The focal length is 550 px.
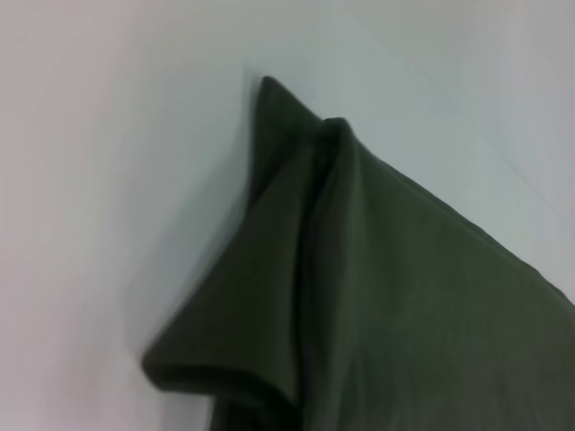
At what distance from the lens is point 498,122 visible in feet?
1.68

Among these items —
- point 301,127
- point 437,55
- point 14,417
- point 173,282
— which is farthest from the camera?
point 437,55

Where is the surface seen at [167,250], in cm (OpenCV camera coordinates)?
(-4.7, 1.3, 22.6)

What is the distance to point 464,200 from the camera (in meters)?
0.43

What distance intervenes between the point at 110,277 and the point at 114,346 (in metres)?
0.03

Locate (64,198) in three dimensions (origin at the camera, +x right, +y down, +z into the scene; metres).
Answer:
(-0.078, -0.007, 0.198)

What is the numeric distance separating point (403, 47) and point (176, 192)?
9.65 inches

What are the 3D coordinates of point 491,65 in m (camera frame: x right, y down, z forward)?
(0.200, -0.146, 0.526)

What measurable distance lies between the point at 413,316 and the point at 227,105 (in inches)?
7.06

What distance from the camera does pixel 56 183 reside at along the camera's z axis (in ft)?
0.65

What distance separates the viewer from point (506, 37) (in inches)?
22.31

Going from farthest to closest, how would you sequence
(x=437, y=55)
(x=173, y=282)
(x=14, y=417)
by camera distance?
(x=437, y=55)
(x=173, y=282)
(x=14, y=417)

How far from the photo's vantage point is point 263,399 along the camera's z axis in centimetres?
22.7

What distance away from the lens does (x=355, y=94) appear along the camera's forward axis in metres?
0.35

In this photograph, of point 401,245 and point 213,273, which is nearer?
point 213,273

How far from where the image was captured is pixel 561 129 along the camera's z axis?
2.146 feet

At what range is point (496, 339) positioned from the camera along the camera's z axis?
423mm

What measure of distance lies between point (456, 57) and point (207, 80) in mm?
289

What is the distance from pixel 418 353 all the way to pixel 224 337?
0.17m

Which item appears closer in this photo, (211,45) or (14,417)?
(14,417)

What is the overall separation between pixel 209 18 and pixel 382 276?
0.17 m

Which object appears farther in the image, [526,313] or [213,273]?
[526,313]

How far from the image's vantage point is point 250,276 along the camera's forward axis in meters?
0.24
